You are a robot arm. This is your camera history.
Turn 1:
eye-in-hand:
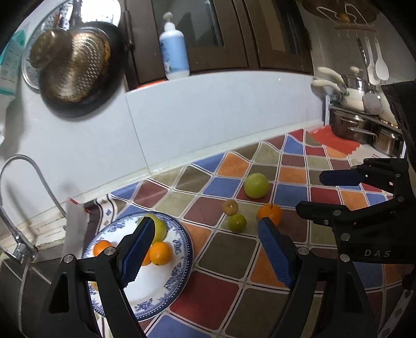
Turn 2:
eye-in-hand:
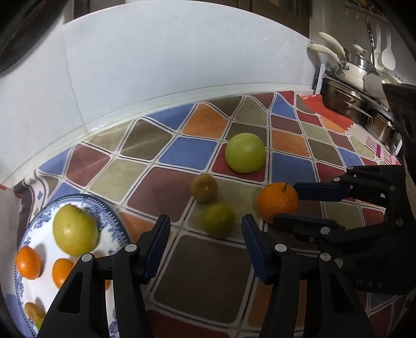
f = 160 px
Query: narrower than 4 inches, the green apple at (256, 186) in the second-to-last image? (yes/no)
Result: Yes
